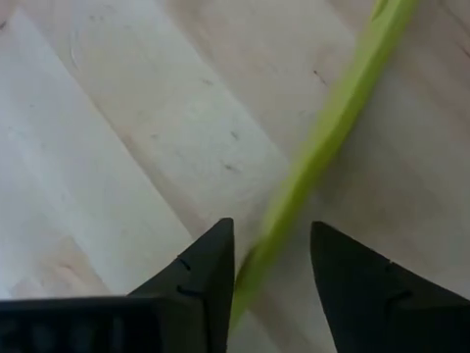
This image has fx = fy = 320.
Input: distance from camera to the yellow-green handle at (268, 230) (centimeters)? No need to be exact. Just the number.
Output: 11
